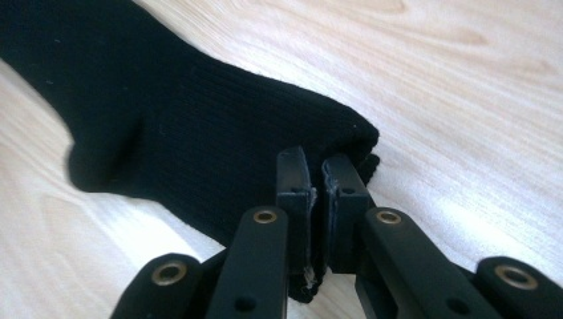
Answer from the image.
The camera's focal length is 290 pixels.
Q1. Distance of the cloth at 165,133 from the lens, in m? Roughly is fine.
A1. Somewhere near 0.15m.

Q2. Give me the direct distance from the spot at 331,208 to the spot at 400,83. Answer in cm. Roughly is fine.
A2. About 11cm, straight-line.

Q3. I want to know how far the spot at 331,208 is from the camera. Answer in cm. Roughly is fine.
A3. Close to 8cm.

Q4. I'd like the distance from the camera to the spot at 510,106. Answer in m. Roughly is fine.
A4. Estimated at 0.15m.

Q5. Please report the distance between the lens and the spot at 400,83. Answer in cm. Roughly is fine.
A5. Approximately 16cm.

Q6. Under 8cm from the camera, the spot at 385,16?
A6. no

